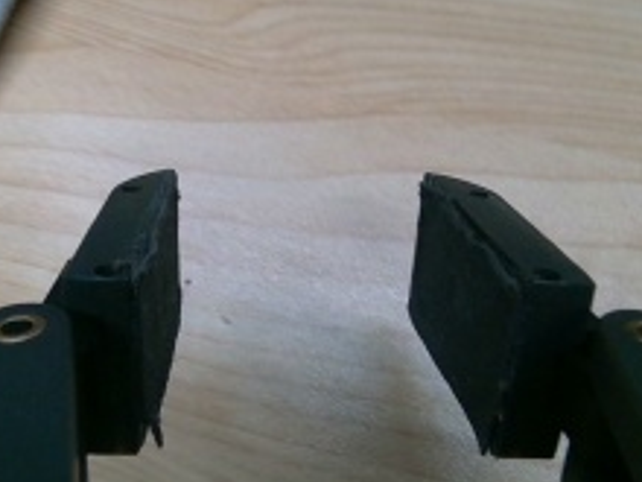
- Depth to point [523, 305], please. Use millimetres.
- I'd say 71 millimetres.
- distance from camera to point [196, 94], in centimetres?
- 15.1 centimetres.
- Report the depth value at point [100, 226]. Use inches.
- I'd estimate 3.2 inches.
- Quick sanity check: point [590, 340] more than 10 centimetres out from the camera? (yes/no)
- no
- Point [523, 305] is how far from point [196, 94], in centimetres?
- The distance is about 10.4 centimetres.
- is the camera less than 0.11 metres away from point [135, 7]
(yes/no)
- no
